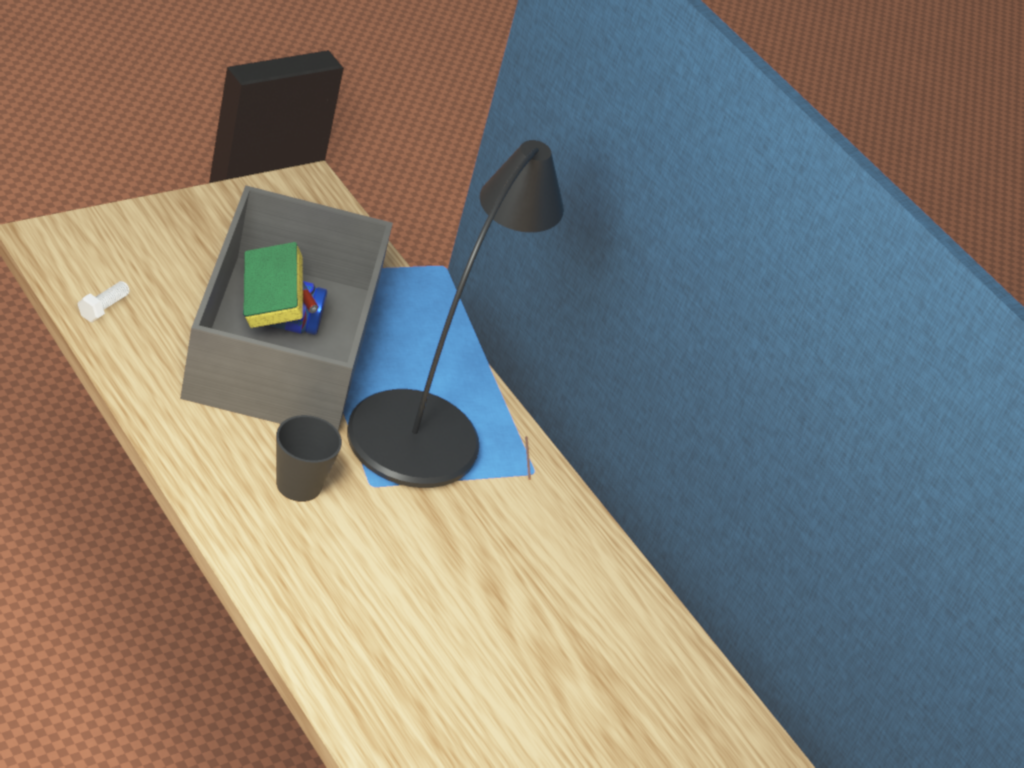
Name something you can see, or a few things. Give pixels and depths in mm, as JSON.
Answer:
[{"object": "bolt", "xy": [101, 301], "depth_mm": 2608}, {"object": "battery", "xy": [309, 299], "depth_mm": 2604}]

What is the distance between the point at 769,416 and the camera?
8.933 ft

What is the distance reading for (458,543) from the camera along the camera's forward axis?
8.100 ft

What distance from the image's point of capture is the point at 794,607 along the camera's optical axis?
277.3 centimetres

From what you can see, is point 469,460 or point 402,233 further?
point 402,233

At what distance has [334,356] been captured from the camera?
104.68 inches

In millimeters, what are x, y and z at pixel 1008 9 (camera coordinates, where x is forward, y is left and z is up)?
(5537, -1346, 1016)

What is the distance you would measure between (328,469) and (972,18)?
3.521 metres

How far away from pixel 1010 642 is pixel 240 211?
3.631 feet

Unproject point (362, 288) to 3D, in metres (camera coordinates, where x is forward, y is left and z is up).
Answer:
(2.770, 0.203, 0.130)

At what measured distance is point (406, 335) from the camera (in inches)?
107.31

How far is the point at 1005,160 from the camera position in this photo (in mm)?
4969

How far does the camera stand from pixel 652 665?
94.28 inches

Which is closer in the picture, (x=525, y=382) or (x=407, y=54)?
(x=525, y=382)

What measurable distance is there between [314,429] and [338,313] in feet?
0.981

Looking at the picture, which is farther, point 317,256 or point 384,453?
point 317,256

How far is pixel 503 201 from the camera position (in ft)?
8.528

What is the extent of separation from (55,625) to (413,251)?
1243 mm
